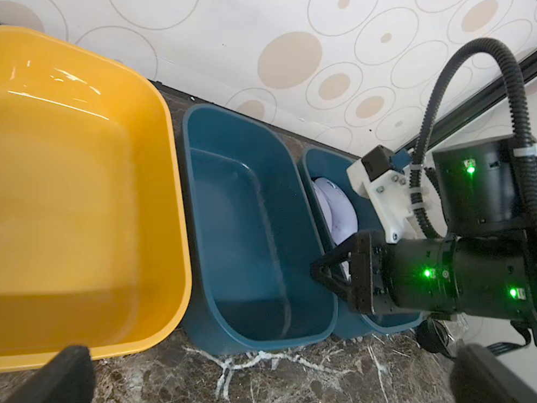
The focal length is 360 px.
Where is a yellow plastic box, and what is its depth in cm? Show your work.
Location: (35, 195)
Edges: (16, 370), (106, 57)
Apparent size = √((106 - 16)² + (370 - 57)²) = 326 px
Actual size ≈ 24.9 cm
Distance from the camera = focal length · actual size / apparent size = 360 · 24.9 / 326 = 27.5 cm
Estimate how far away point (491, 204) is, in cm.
24.5
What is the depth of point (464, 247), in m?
0.273
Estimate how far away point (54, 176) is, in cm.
31.5
